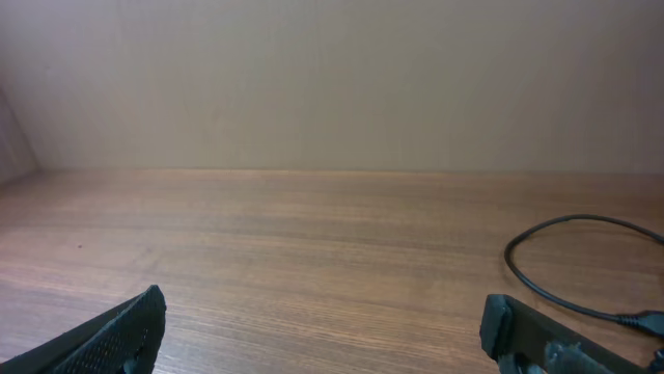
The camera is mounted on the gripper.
What does the arm have to do, in the gripper's frame, to bring its fingertips to the small plug seen at column 646, row 321? No need to be exact. Tell me briefly. Answer: Go 0.26 m right, 0.14 m down and 0.13 m forward.
